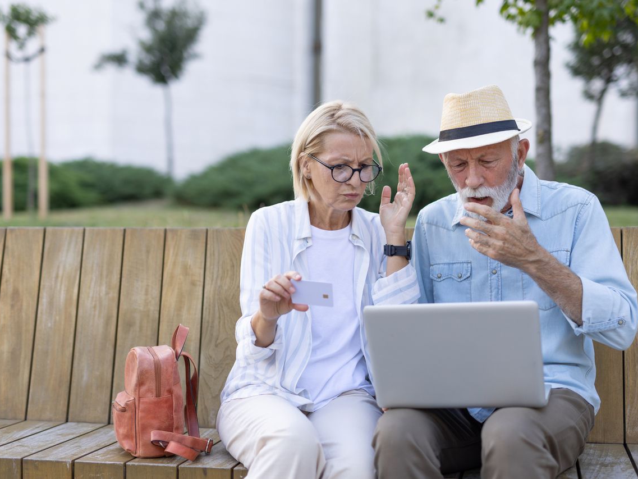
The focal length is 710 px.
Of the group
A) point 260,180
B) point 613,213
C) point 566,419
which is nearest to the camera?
point 566,419

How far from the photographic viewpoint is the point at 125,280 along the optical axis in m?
3.29

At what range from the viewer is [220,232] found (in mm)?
3235

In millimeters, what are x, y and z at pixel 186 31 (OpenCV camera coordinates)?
(-2254, -3519, 11982)

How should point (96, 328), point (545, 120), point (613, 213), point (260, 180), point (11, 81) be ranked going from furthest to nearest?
1. point (11, 81)
2. point (260, 180)
3. point (613, 213)
4. point (545, 120)
5. point (96, 328)

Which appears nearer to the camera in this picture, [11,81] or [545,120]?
[545,120]

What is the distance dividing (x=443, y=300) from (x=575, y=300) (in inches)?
21.6

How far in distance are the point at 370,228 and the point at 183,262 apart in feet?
3.04

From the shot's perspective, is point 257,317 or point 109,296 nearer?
point 257,317

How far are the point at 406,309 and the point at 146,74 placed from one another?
432 inches

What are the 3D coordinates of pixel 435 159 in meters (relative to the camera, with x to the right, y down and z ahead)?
(1.38, -0.95, 8.39)

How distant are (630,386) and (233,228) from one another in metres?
1.81

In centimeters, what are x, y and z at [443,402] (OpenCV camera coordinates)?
(37, 49, 210)

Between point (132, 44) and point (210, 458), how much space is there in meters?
12.6

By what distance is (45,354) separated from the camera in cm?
330

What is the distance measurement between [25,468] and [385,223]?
159 centimetres

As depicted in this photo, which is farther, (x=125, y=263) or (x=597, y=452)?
(x=125, y=263)

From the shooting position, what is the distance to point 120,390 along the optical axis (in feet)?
10.5

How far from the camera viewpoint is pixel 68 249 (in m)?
3.35

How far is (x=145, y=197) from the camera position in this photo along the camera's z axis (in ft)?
43.3

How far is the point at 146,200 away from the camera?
1321 centimetres

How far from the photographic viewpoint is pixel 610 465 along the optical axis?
8.16ft

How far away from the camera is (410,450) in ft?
6.94
